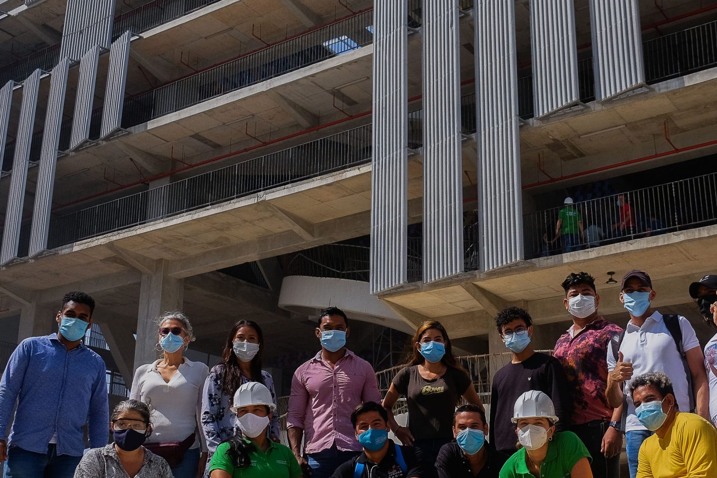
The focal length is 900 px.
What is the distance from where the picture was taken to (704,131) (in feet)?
57.3

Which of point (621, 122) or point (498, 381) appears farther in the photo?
point (621, 122)

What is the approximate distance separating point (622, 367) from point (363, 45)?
18.5m

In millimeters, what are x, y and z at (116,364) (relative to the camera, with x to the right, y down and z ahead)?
(-7653, 4010, 29365)

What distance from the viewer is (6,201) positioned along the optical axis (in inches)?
1077

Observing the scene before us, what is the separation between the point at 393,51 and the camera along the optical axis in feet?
64.4

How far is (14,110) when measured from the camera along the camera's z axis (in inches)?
1093

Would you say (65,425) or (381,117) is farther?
(381,117)

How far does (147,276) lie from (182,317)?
18.1m

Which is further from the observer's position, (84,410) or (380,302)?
(380,302)

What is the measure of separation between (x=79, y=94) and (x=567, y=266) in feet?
48.6

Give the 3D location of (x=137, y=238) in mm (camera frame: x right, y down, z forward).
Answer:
(-5441, 8, 22949)

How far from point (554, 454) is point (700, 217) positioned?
1286 centimetres

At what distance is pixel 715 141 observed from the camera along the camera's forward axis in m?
17.1

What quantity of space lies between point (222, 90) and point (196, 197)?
3511 mm

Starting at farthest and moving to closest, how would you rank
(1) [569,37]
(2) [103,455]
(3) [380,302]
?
1. (3) [380,302]
2. (1) [569,37]
3. (2) [103,455]

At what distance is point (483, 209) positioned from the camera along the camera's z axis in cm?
1724

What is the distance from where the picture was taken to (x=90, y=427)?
20.2ft

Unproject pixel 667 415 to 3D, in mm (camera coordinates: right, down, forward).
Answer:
(1658, 949, 4640)

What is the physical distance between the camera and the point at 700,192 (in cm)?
1737

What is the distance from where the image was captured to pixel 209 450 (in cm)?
586

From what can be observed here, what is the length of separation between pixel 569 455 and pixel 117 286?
21.3m

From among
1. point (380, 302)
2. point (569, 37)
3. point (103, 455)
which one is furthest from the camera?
point (380, 302)
